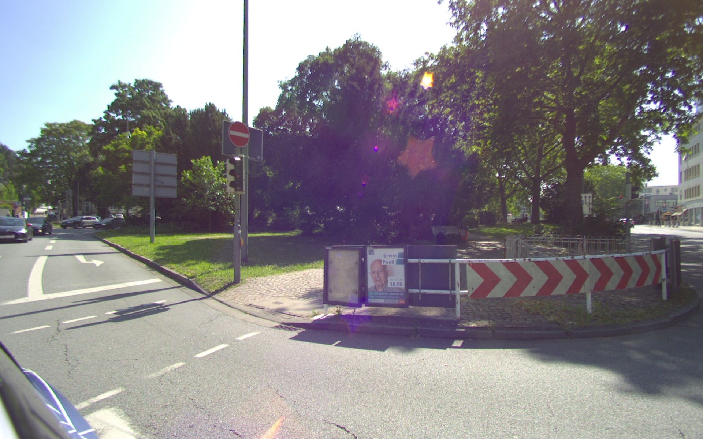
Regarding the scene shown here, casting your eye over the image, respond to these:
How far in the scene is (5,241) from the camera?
21.5 m

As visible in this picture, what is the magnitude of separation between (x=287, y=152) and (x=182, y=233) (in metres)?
15.3

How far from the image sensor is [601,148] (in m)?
20.5

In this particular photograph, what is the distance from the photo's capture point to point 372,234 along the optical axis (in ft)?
58.6

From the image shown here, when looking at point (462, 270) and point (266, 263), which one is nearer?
point (462, 270)

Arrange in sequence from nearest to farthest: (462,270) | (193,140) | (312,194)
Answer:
(462,270), (312,194), (193,140)

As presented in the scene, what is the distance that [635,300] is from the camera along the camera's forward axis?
661cm

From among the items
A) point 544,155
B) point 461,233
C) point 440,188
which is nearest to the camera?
point 440,188

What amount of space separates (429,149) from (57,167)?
77412 millimetres

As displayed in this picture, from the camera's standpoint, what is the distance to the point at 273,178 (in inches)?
892

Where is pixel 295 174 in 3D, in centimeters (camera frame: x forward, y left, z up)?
(2000, 278, 234)

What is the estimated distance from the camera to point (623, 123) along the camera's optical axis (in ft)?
69.1

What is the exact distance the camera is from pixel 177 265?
12.1m

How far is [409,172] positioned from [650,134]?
3090 cm

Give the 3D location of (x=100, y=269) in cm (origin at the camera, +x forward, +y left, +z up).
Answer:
(1188, 799, -162)

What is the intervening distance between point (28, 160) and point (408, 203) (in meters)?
83.0

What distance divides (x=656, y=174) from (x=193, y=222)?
161 feet

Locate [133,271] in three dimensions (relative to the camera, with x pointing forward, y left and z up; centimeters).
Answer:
(1170, 680, -167)

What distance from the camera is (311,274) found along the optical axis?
31.9 feet

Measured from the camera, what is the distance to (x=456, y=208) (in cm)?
1935

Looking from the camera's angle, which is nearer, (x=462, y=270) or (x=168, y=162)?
(x=462, y=270)

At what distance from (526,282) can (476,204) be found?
1497 centimetres
